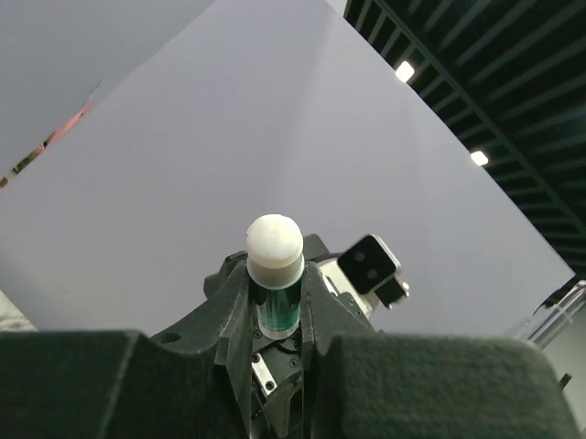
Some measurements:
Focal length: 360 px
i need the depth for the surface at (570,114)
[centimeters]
approx. 196.7 cm
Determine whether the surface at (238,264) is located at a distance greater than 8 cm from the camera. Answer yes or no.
yes
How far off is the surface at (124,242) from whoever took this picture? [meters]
approx. 0.783 m
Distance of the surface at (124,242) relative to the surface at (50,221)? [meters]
approx. 0.171 m
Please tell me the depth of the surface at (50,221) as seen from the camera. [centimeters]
approx. 78.1 cm
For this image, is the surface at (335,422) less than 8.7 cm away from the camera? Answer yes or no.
yes
